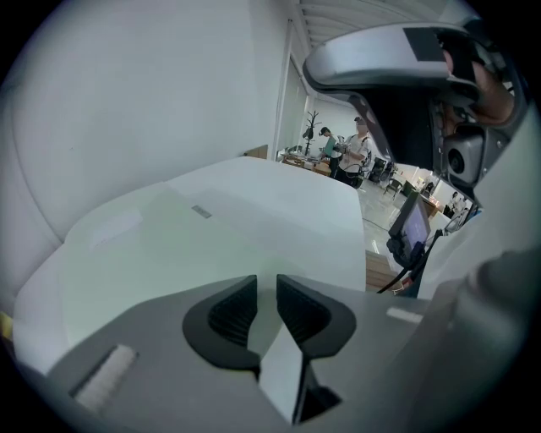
Estimate the true distance between the point at <188, 140> and the point at <314, 227>.
24 in.
Let me know the depth of the point at <293, 163>.
84 in.
which is nearer, the point at <314, 227> or the point at <228, 158>
The point at <314, 227>.
Check: the point at <217, 116> nearer than 11 in to camera? Write 1 for yes and 0 for no.
0
Could you estimate how far the point at <320, 117> is from the camera?
139 in.
